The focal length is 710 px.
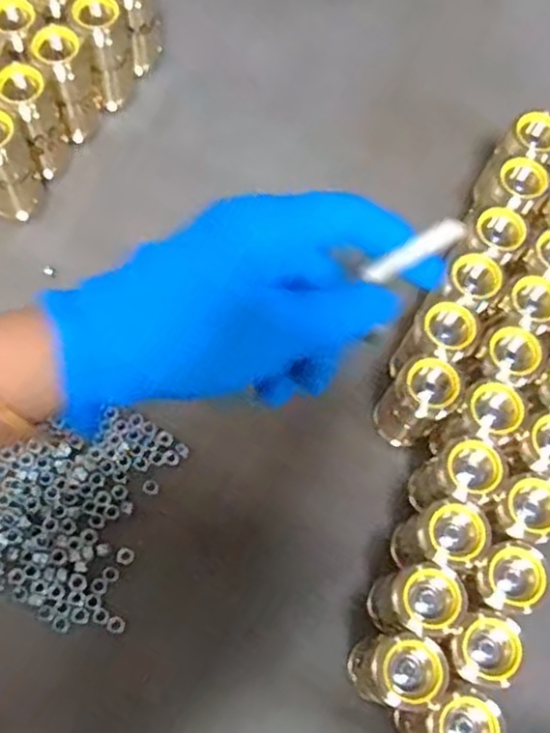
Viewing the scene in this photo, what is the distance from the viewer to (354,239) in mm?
270

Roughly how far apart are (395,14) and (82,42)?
0.693ft

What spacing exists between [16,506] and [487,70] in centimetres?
40.4

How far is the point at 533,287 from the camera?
36.4cm

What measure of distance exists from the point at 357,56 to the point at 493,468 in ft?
0.986

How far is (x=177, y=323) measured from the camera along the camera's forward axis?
0.815 ft

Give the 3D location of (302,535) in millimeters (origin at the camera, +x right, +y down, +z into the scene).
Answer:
(14, 91, 374)

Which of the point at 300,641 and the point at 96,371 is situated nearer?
the point at 96,371

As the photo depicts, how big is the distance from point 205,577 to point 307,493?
0.231ft

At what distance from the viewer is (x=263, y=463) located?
37.6cm

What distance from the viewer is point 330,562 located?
1.223ft

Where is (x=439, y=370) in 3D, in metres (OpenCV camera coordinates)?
(0.079, 0.003, 0.342)

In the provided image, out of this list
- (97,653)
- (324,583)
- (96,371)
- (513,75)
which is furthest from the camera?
(513,75)

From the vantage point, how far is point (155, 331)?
247 mm

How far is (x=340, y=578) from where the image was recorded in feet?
1.218

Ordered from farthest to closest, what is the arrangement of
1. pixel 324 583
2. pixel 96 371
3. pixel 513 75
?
1. pixel 513 75
2. pixel 324 583
3. pixel 96 371

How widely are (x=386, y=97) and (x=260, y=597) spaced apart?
337 millimetres

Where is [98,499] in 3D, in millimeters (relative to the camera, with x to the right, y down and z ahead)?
(-91, 69, 358)

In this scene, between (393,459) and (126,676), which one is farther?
(393,459)

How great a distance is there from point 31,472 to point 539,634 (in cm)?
27.7

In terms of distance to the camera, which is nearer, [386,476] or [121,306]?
[121,306]

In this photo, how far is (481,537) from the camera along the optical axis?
1.030 feet

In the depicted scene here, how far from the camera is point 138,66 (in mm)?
449
